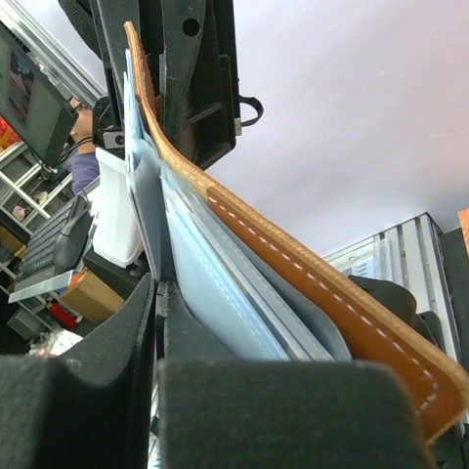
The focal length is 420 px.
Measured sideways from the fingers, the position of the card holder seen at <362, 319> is 4.3 centimeters to the right.
